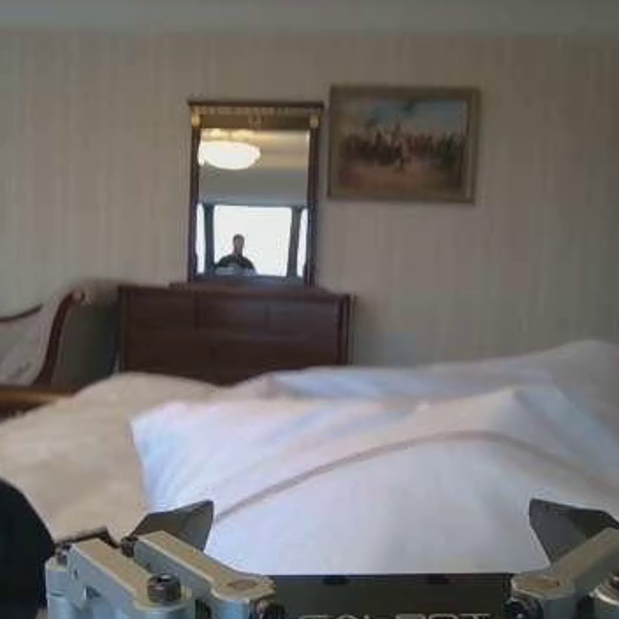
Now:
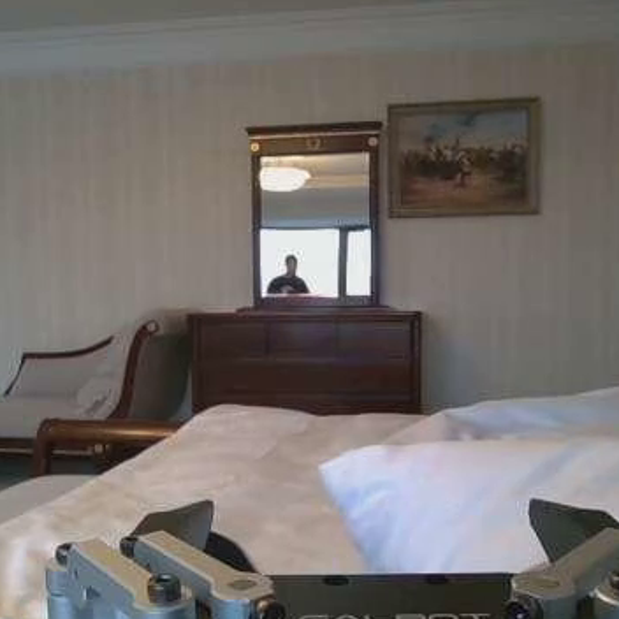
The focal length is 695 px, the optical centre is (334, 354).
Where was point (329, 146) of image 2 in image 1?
[270, 124]
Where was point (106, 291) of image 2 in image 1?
[38, 257]
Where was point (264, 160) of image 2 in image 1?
[206, 134]
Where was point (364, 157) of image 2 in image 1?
[305, 137]
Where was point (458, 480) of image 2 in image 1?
[221, 433]
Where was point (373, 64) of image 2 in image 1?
[318, 44]
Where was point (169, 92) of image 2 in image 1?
[111, 58]
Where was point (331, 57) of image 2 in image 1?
[276, 34]
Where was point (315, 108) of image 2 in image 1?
[258, 84]
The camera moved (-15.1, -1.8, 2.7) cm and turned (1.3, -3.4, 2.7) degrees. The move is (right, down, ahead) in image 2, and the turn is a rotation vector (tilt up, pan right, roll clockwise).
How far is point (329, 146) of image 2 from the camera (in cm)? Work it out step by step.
Match in image 1: (270, 124)
Lens distortion: small
Corrected for the turn = (270, 124) rotated by (-1.3, 3.4, -2.7) degrees = (301, 145)
Disparity in x = 301 - 329 = -28 px
Pixels from centre = 301 - 334 = -33 px
Depth = (focal length * move right - pixels from centre * move ahead) / disparity = (695 * (-15.1) - (-33) * 2.7) / (-28) = (-10494.5 - (-89.1)) / (-28) = -10405.4 / (-28) = 371.6 cm
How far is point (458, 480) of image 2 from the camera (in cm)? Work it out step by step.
Match in image 1: (221, 433)
Lens distortion: small
Corrected for the turn = (221, 433) rotated by (-1.3, 3.4, -2.7) degrees = (267, 453)
Disparity in x = 267 - 458 = -191 px
Pixels from centre = 267 - 334 = -67 px
Depth = (focal length * move right - pixels from centre * move ahead) / disparity = (695 * (-15.1) - (-67) * 2.7) / (-191) = (-10494.5 - (-180.9)) / (-191) = -10313.6 / (-191) = 54.0 cm
